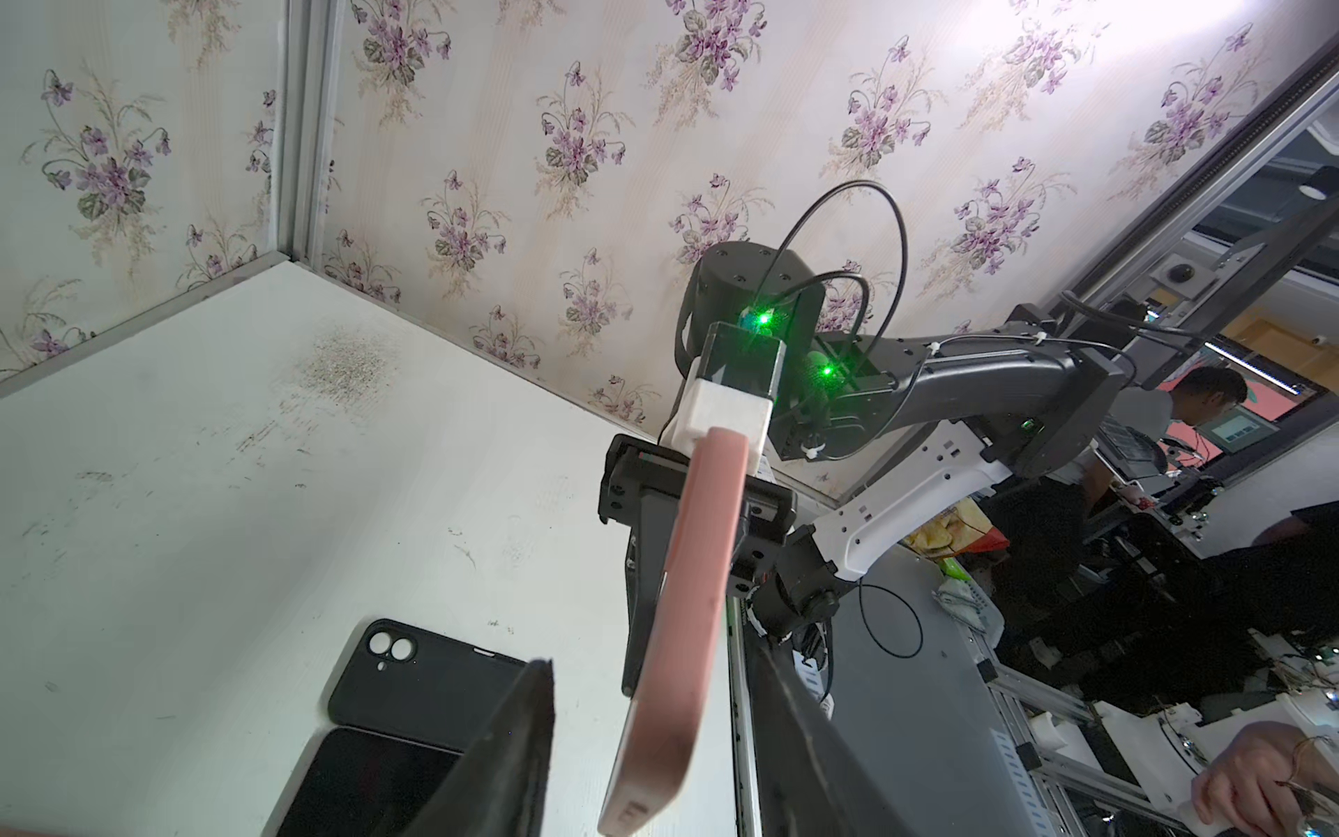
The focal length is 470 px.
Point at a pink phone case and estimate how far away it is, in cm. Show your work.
Pixel: (667, 707)
Opposite edges: (652, 629), (716, 645)
Apparent size = sqrt((716 - 652)**2 + (645 - 629)**2) = 66 px
Physical size ~ 1.1 cm
Depth = focal length * physical size / apparent size = 470 * 1.1 / 66 = 7.8 cm
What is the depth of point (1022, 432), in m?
0.42
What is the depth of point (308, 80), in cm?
58.1
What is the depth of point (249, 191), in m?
0.60
